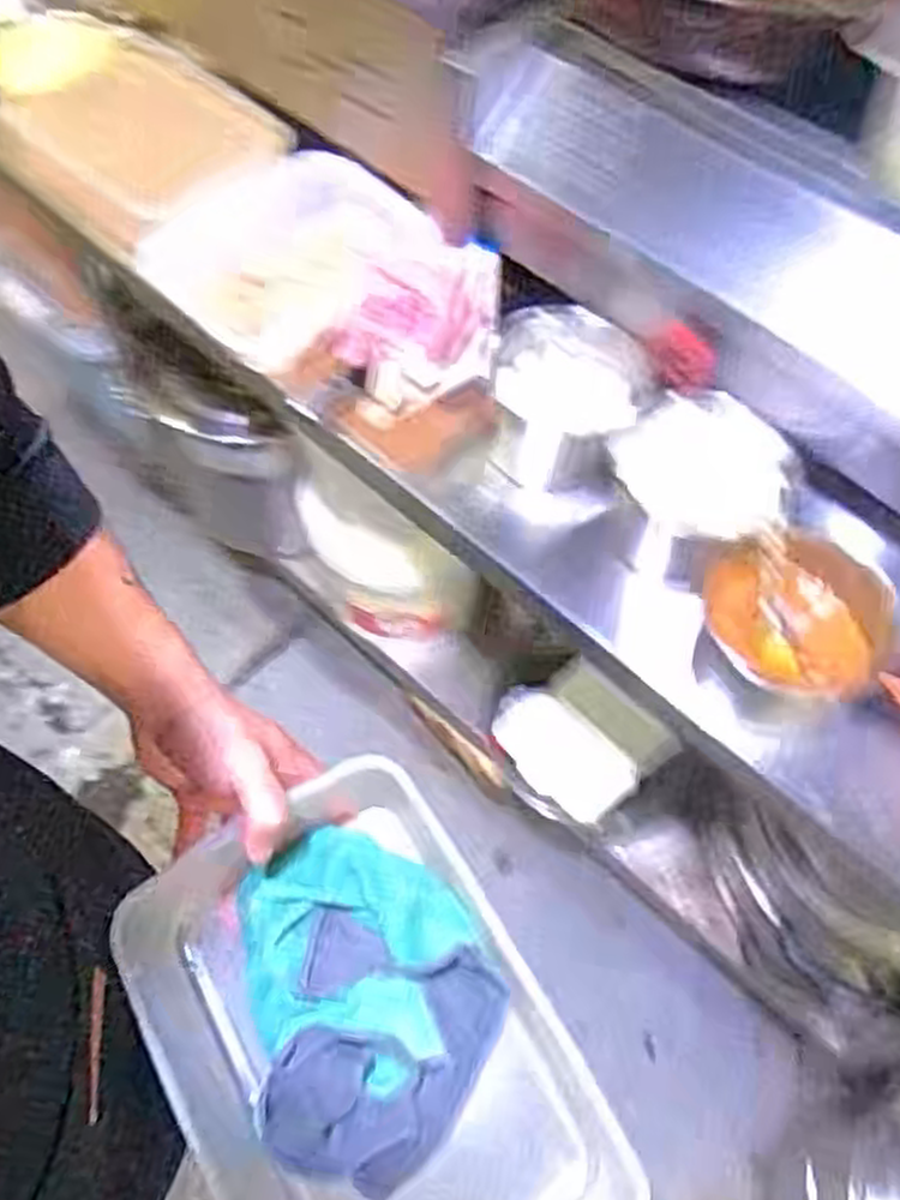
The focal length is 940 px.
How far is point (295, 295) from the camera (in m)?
0.888
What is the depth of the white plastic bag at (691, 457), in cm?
76.0
